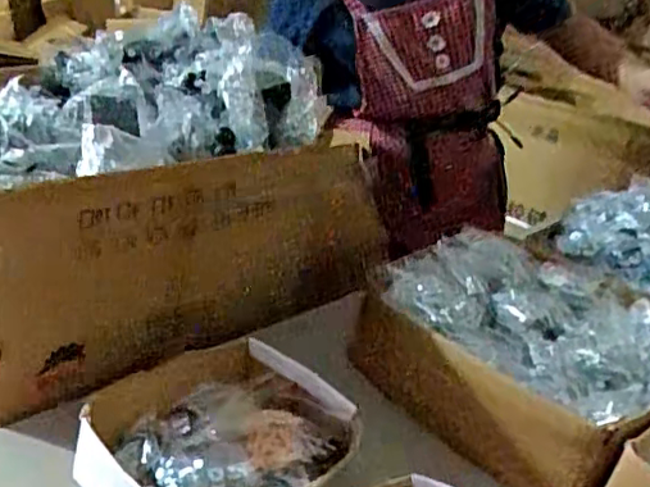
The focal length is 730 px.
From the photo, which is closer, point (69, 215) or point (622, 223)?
point (69, 215)

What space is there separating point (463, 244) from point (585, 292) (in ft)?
0.474

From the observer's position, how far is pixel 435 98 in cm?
134.3

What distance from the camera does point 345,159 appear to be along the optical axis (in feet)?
4.436

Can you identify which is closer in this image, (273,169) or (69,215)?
(69,215)

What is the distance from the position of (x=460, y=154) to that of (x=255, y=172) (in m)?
0.764

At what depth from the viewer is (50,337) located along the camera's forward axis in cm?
74.9

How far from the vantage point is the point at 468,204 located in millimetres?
1633

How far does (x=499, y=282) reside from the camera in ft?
2.871

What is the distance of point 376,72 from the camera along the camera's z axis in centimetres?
129.0

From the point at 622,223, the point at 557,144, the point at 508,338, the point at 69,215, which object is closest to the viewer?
the point at 69,215

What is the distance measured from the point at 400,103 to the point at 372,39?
0.130 meters

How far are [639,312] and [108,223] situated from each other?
0.591 metres

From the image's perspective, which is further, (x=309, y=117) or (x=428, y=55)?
(x=428, y=55)

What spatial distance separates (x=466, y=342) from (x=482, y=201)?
0.908m

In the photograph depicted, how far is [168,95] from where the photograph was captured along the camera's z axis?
3.043 ft

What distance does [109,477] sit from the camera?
0.621 meters

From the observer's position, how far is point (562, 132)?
185.5 cm

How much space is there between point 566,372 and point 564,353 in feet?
0.103

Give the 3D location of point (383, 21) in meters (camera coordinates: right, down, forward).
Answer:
(0.095, -0.371, 1.245)

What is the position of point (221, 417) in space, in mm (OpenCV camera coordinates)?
(-103, 171, 716)

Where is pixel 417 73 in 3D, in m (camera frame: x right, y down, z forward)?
(0.156, -0.295, 1.304)

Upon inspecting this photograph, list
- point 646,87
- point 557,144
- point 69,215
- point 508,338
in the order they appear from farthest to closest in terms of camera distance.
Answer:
point 557,144 > point 646,87 > point 508,338 > point 69,215
